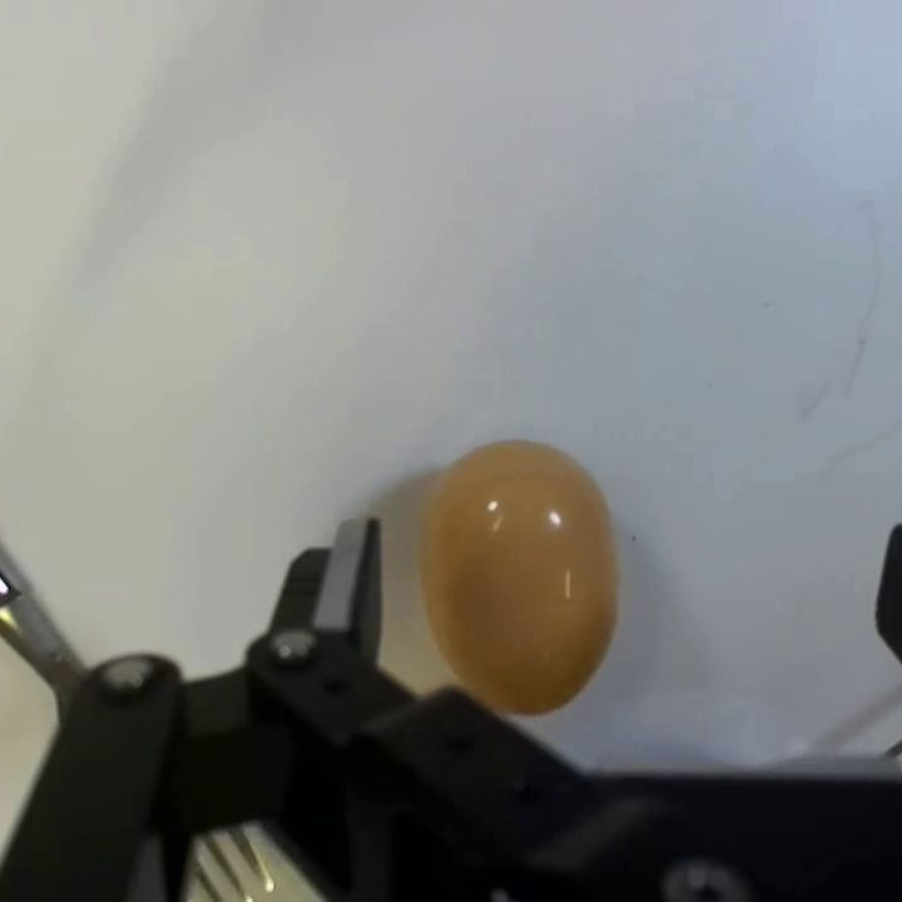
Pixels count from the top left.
What's the real length of the egg, longest dimension?
[A] 5.8 centimeters [B] 10.1 centimeters [C] 3.3 centimeters
=> A
Jaw opening for the egg?
[A] 2.5 centimeters [B] 1.6 centimeters [C] 4.1 centimeters
=> C
